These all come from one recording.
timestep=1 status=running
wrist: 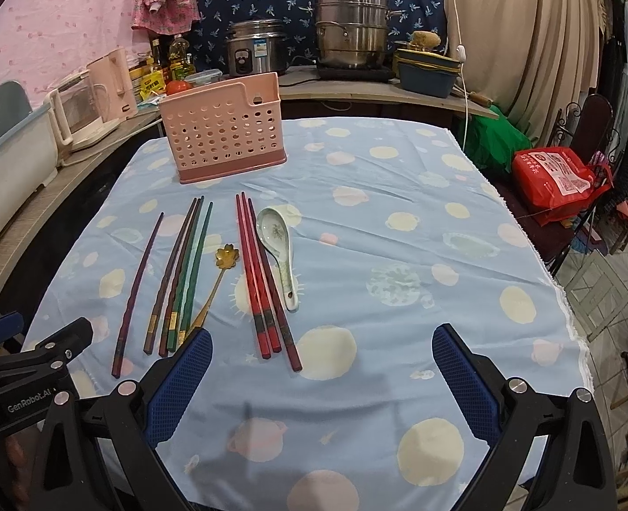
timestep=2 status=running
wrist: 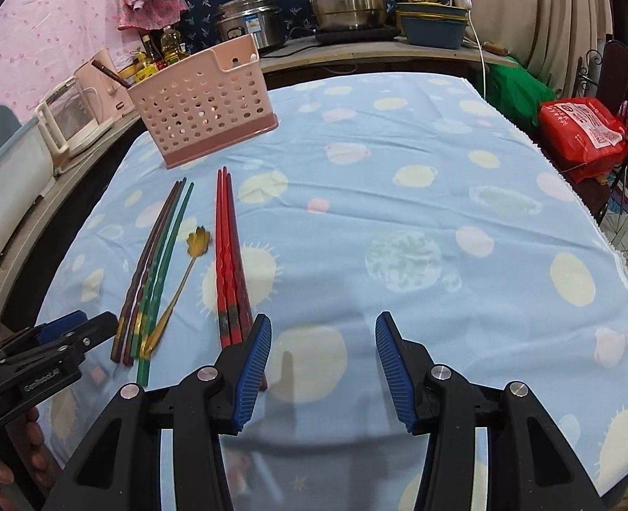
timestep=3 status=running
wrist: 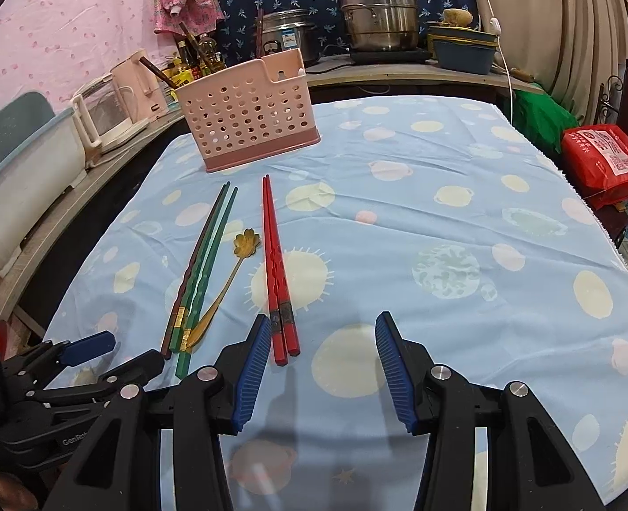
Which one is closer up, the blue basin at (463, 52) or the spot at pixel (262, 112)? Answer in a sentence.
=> I'd say the spot at pixel (262, 112).
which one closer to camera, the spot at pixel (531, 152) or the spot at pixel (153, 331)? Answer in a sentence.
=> The spot at pixel (153, 331) is nearer.
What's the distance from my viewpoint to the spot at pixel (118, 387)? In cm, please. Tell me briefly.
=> About 11.1 centimeters from the camera.
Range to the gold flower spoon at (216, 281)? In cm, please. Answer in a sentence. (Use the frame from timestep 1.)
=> It's 26.3 centimeters away.
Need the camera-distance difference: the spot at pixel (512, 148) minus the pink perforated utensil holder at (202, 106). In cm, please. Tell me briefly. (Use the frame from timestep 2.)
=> About -6.9 centimeters.
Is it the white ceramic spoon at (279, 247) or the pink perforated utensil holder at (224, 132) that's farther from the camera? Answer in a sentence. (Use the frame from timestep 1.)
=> The pink perforated utensil holder is the more distant one.
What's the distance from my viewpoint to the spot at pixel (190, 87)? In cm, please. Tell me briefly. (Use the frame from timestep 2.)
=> Approximately 28.2 centimeters.
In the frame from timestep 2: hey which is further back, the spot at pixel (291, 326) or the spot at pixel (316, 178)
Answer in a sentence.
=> My answer is the spot at pixel (316, 178).
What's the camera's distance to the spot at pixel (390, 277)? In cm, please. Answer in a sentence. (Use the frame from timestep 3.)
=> The depth is 19.1 centimeters.
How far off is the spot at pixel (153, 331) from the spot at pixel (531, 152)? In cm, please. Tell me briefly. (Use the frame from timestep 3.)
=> Roughly 49.4 centimeters in a straight line.
